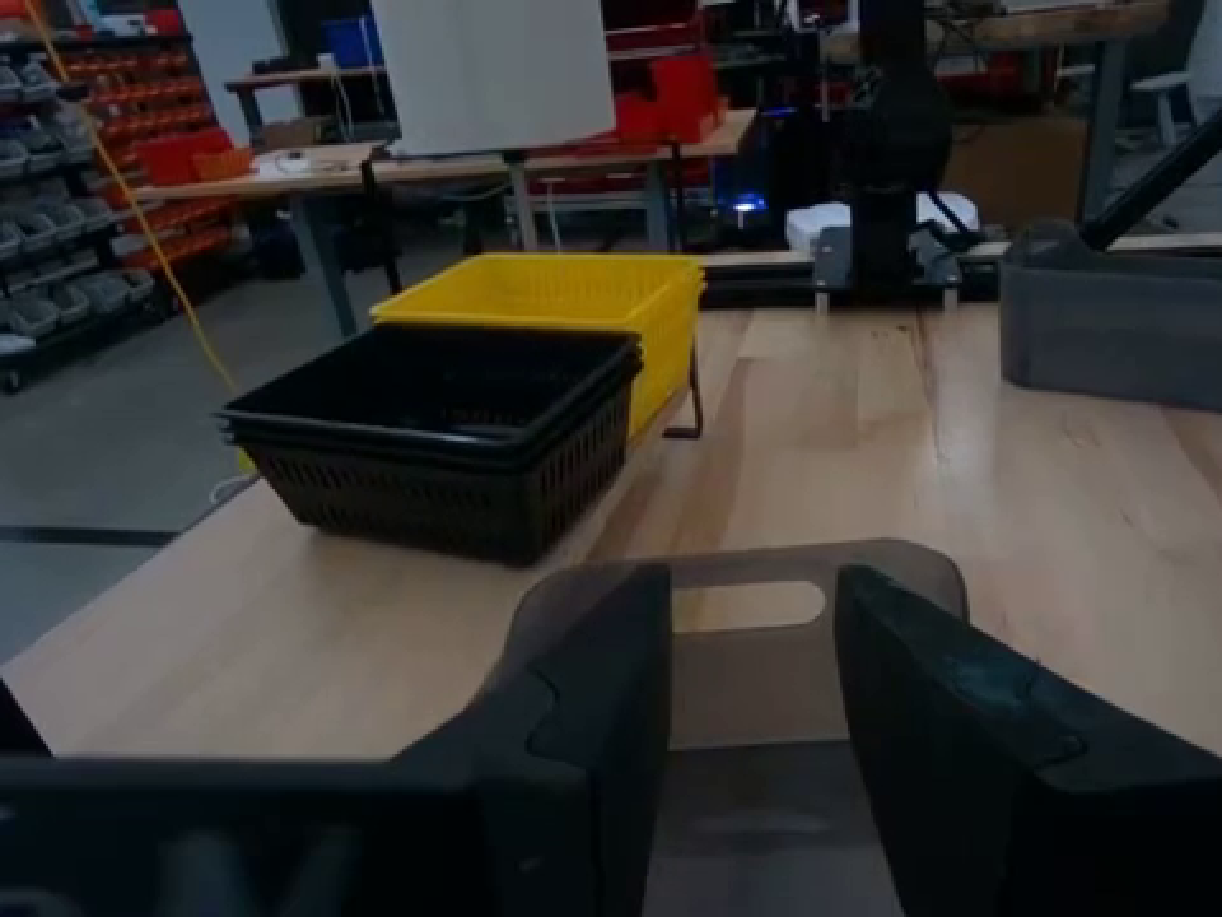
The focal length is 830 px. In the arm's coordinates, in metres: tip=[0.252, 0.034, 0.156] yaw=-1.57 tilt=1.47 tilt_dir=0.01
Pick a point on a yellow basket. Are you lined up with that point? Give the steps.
Yellow basket: at (561, 296)
Where the gripper would land if it went straight down: below the picture
Gap right in the picture ~ -0.100 m
Gap up in the picture ~ 0.412 m
Picture right, in the arm's axes = (cos(yaw), sin(yaw)) = (cos(-1.57), sin(-1.57)) = (0.001, -1.000)
Picture up, in the arm's axes = (-sin(yaw), cos(yaw)) = (1.000, 0.001)
Move = gap right * picture right + gap up * picture up = -0.100 * (0.001, -1.000) + 0.412 * (1.000, 0.001) = (0.412, 0.100) m
New position = tip + move = (0.252, 0.034) + (0.412, 0.100) = (0.664, 0.134) m
Distance to move = sqrt(0.412**2 + 0.100**2) = 0.424 m
Lined up (within 0.02 m)? 0.424 >= 0.02, so no
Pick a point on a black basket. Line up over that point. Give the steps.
Black basket: at (446, 436)
Where the gripper would land if it went straight down: below the picture
Gap right in the picture ~ -0.110 m
Gap up in the picture ~ 0.192 m
Picture right, in the arm's axes = (cos(yaw), sin(yaw)) = (cos(-1.57), sin(-1.57)) = (0.001, -1.000)
Picture up, in the arm's axes = (-sin(yaw), cos(yaw)) = (1.000, 0.001)
Move = gap right * picture right + gap up * picture up = -0.110 * (0.001, -1.000) + 0.192 * (1.000, 0.001) = (0.192, 0.110) m
New position = tip + move = (0.252, 0.034) + (0.192, 0.110) = (0.444, 0.144) m
Distance to move = sqrt(0.192**2 + 0.110**2) = 0.221 m
Lined up before the move (within 0.02 m)? 0.221 >= 0.02, so no
